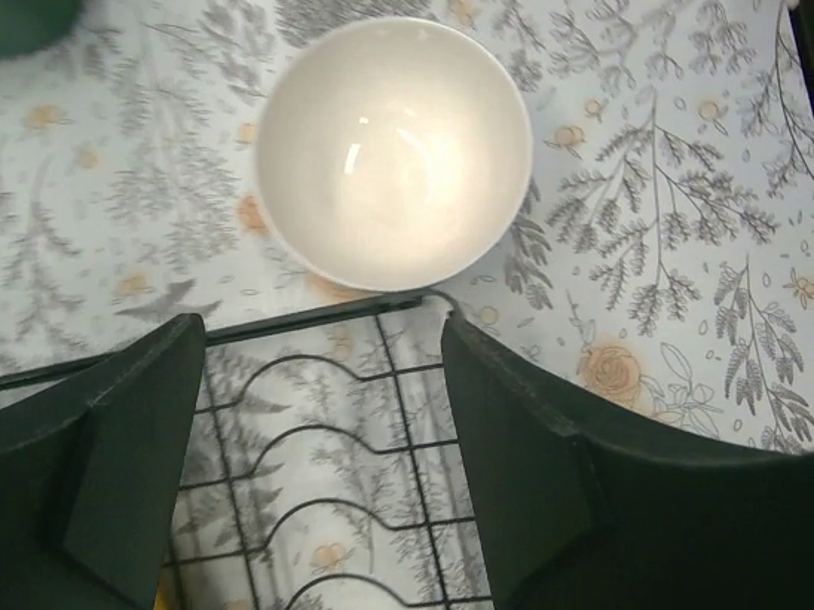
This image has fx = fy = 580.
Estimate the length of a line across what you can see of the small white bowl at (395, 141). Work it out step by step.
Physical size ≈ 11.6 cm
Edge pixels: (256, 154), (531, 154)
Size in pixels = 531 − 256 = 275 px
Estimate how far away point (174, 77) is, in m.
0.331
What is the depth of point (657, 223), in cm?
28.5
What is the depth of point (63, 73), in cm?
34.2
